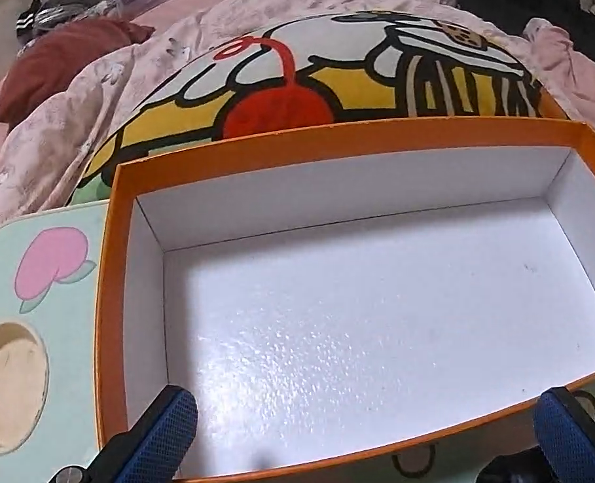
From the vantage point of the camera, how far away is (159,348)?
0.566 feet

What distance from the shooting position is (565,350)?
6.50 inches

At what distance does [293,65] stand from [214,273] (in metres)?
0.143

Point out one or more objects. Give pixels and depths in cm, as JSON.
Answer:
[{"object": "orange box", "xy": [398, 296], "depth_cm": 19.1}]

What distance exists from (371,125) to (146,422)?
143mm

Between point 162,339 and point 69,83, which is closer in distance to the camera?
point 162,339

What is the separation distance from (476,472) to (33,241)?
28.8 cm

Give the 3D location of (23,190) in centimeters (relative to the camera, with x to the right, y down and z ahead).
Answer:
(-33.8, -6.8, 40.7)

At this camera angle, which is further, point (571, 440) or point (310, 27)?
point (310, 27)

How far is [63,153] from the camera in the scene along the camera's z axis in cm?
50.5

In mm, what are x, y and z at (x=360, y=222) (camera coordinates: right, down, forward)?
(34, -11, 215)

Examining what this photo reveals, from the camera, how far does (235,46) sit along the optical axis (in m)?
0.282

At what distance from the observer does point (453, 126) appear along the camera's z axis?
0.174 m

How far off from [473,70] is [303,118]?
0.124 meters

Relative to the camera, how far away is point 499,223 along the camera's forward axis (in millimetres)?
212

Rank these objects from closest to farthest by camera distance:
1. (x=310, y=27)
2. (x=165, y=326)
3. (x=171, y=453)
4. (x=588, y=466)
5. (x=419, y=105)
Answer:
(x=588, y=466)
(x=171, y=453)
(x=165, y=326)
(x=419, y=105)
(x=310, y=27)

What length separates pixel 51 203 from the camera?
462 millimetres

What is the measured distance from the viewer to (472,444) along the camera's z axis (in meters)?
0.147
